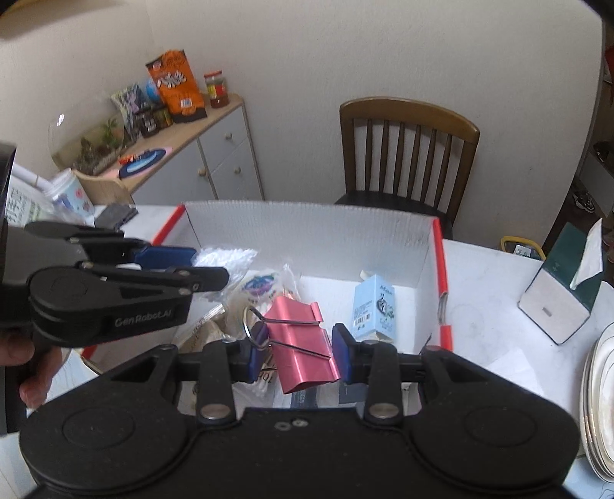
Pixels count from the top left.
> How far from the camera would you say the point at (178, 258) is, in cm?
21.5 cm.
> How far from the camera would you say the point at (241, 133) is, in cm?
94.8 cm.
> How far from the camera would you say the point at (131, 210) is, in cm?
50.4 cm.
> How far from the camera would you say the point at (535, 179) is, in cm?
75.8 cm.
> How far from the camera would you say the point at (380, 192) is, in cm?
102.0 cm.
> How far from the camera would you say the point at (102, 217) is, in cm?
50.4 cm.
